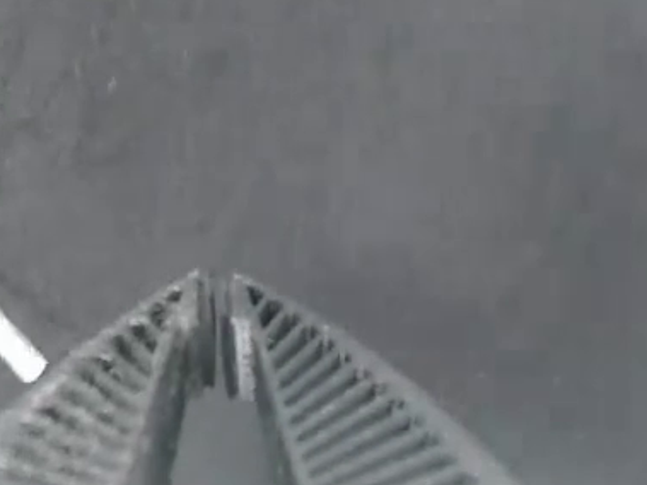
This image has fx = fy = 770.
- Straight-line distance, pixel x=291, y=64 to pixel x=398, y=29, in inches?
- 1.3 inches
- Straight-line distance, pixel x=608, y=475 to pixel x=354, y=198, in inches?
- 3.4 inches
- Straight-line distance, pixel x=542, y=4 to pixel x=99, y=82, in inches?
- 4.9 inches
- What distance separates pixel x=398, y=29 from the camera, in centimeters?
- 20.7 centimeters
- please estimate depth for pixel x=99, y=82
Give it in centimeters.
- 18.3 centimeters
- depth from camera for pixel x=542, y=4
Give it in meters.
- 0.220 meters
